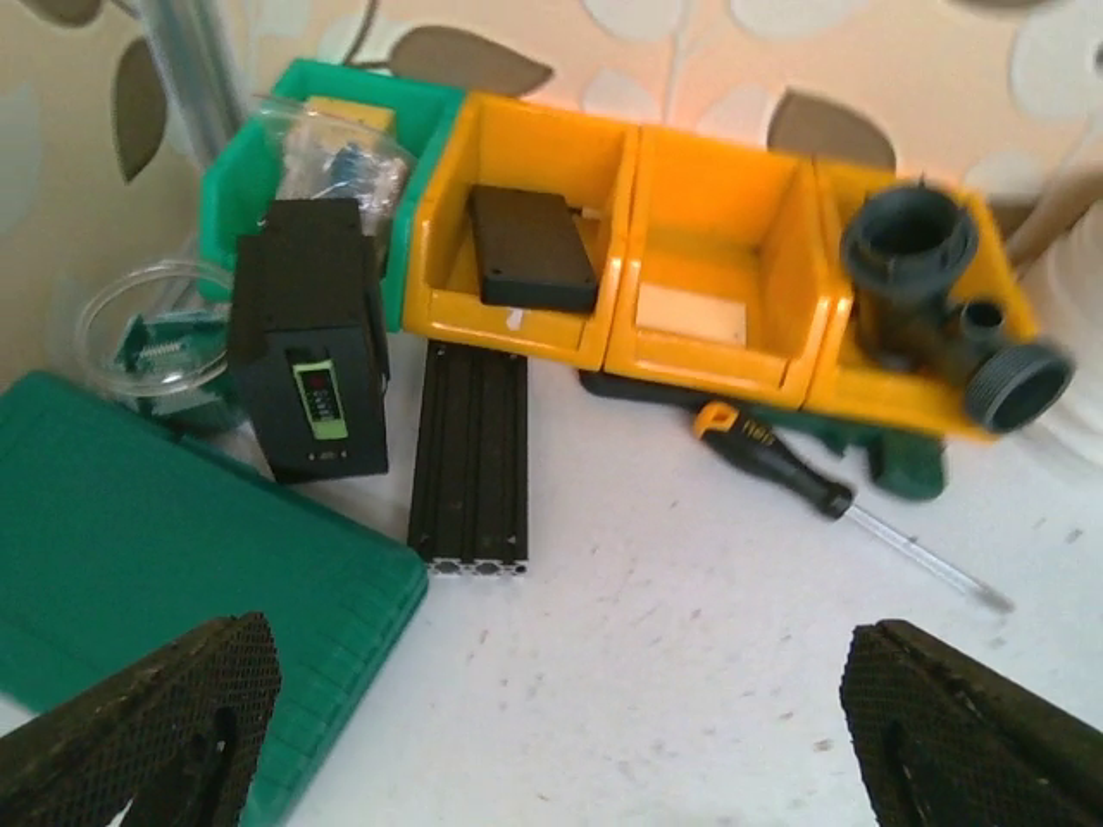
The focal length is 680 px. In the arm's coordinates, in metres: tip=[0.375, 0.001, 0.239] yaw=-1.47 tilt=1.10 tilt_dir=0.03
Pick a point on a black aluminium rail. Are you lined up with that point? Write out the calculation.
Black aluminium rail: at (476, 457)
Going straight down, the gripper lands: below the image
Offset right in the image ≈ -0.023 m
Offset up in the image ≈ 0.172 m
Image right, in the arm's axes = (cos(yaw), sin(yaw)) = (cos(-1.47), sin(-1.47)) = (0.101, -0.995)
Image up, in the arm's axes = (-sin(yaw), cos(yaw)) = (0.995, 0.101)
Move = offset right × image right + offset up × image up = -0.023 × (0.101, -0.995) + 0.172 × (0.995, 0.101) = (0.169, 0.040) m
Goal = tip + move = (0.375, 0.001) + (0.169, 0.040) = (0.544, 0.041) m
Length of the move = √(0.169² + 0.040²) = 0.174 m
Lined up (within 0.02 m)? 0.174 ≥ 0.02, so no
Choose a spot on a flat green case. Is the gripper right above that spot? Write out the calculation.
Flat green case: at (138, 534)
Going straight down, the gripper lands: below the image
Offset right in the image ≈ -0.161 m
Offset up in the image ≈ 0.103 m
Image right, in the arm's axes = (cos(yaw), sin(yaw)) = (cos(-1.47), sin(-1.47)) = (0.101, -0.995)
Image up, in the arm's axes = (-sin(yaw), cos(yaw)) = (0.995, 0.101)
Move = offset right × image right + offset up × image up = -0.161 × (0.101, -0.995) + 0.103 × (0.995, 0.101) = (0.086, 0.171) m
Goal = tip + move = (0.375, 0.001) + (0.086, 0.171) = (0.461, 0.172) m
Length of the move = √(0.086² + 0.171²) = 0.191 m
Lined up (within 0.02 m)? 0.191 ≥ 0.02, so no
